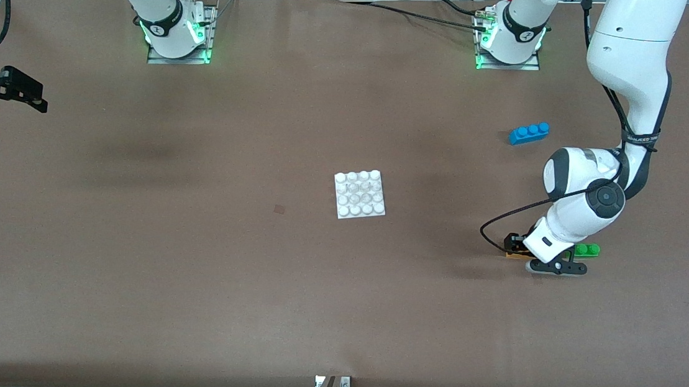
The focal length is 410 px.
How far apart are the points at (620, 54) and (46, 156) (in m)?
1.39
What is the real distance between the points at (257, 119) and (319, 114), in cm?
18.5
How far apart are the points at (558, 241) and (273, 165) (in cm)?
73.5
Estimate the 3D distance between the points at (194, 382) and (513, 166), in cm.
100.9
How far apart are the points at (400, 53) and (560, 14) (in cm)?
55.1
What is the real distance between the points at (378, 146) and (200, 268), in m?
0.59
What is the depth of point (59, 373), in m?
0.97
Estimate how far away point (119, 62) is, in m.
1.27
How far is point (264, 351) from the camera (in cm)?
99.2
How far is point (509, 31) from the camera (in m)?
1.16
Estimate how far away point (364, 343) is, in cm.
99.8
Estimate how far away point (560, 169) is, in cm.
77.2
